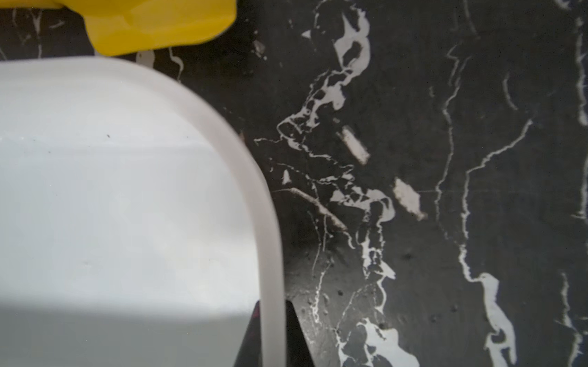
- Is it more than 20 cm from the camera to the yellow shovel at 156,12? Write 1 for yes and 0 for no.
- 0
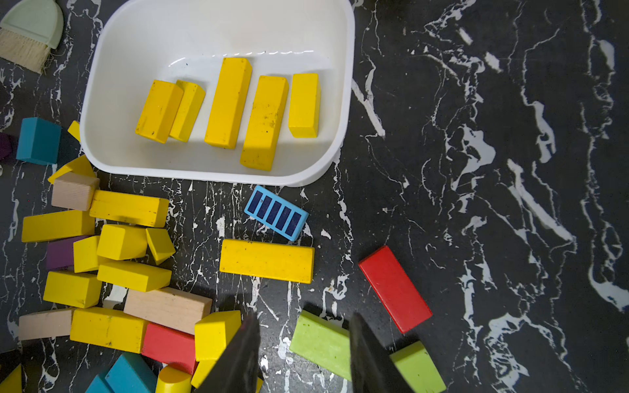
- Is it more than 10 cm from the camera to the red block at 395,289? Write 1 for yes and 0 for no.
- 1
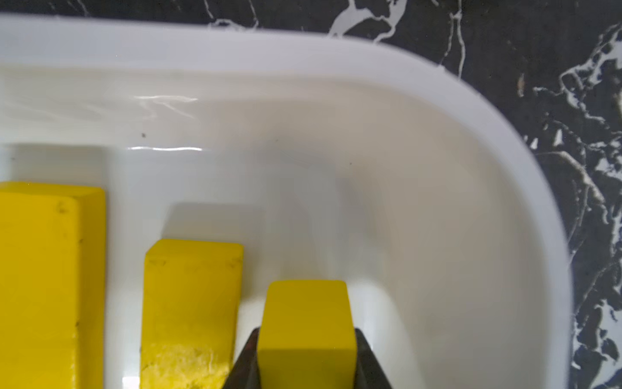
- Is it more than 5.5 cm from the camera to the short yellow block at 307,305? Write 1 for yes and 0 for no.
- 1
